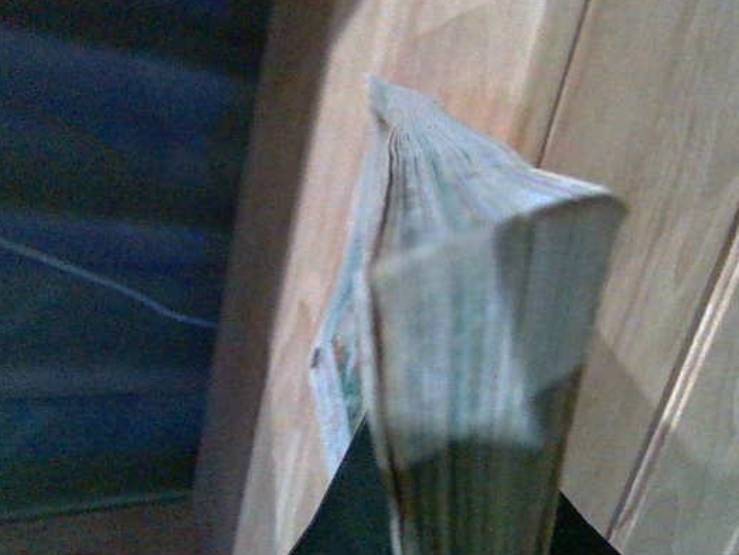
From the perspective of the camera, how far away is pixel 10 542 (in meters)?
0.469

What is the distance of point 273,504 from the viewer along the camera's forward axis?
0.337 meters

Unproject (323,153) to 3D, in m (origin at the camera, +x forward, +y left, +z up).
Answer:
(0.308, 0.025, 0.068)

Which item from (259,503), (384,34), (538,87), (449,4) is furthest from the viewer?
(259,503)

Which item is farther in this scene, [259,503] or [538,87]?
[259,503]

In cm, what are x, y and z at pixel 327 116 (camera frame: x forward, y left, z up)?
(30.5, 2.3, 8.7)

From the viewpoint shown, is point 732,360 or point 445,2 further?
point 732,360

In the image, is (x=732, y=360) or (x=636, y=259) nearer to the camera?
(x=636, y=259)

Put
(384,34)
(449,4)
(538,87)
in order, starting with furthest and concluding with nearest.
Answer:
(384,34) → (449,4) → (538,87)

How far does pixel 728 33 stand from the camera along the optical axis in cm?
20.4

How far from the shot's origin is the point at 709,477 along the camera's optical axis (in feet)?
1.053

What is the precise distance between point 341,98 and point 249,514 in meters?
0.272

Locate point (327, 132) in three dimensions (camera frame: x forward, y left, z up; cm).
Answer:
(30.4, 2.2, 7.8)

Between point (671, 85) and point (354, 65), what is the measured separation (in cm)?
14.6

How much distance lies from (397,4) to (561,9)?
99mm

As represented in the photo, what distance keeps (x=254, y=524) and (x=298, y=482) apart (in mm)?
94

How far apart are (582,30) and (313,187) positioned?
175 millimetres

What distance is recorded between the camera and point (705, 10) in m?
0.195

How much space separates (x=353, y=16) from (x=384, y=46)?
42 mm

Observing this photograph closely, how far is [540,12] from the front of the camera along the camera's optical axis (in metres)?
0.169

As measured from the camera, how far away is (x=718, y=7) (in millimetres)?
198

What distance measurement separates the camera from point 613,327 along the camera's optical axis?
0.775 feet

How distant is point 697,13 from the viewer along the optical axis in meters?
0.194
